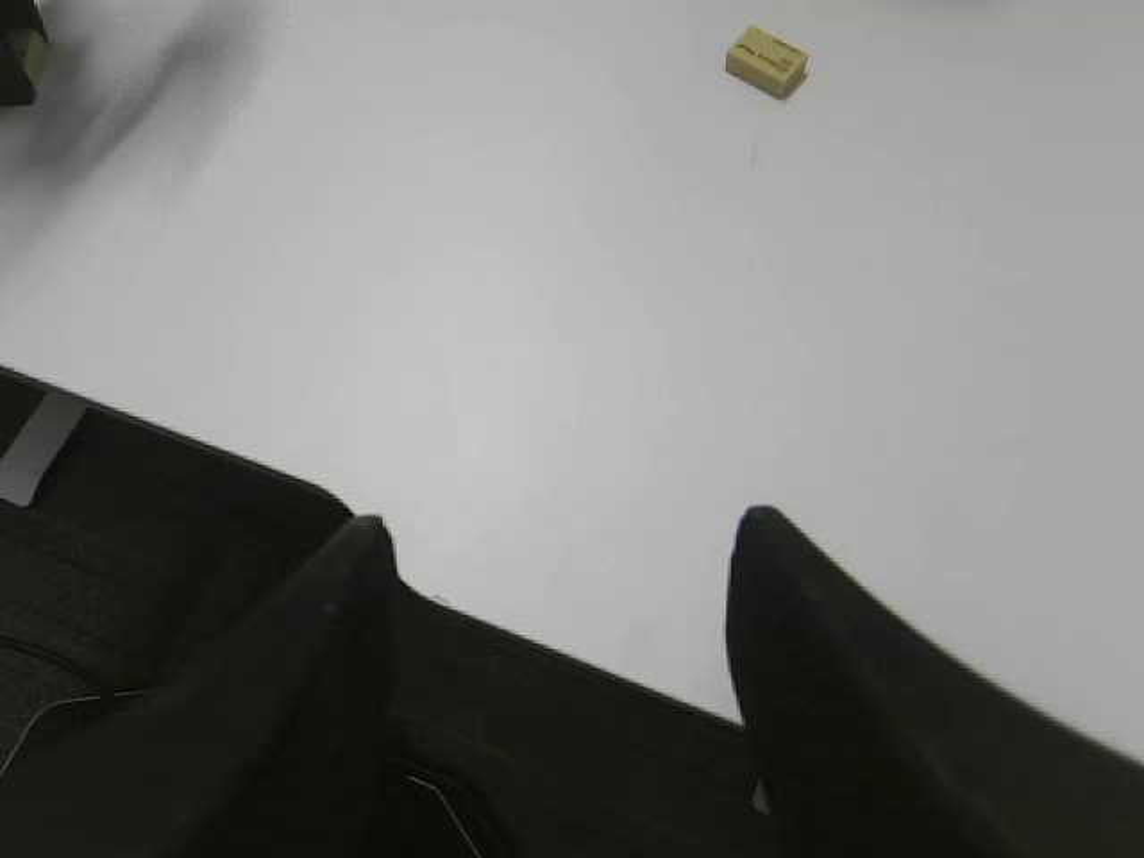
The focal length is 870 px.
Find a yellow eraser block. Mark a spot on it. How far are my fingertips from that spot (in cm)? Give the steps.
Where the fingertips would meet: pixel (567, 580), depth ≈ 12.1 cm
Yellow eraser block: pixel (760, 58), depth ≈ 39.7 cm
Forward = object depth − fingertip depth = 39.7 − 12.1 = 27.6 cm
Right of the fingertips ≈ 8.4 cm
Down from the fingertips ≈ -17.8 cm
Total distance = √(forward² + right² + down²) = √(27.6² + 8.4² + (-17.8)²) = 33.9 cm
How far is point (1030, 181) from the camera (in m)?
0.38
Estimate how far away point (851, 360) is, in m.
0.34
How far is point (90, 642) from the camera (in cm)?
98.8
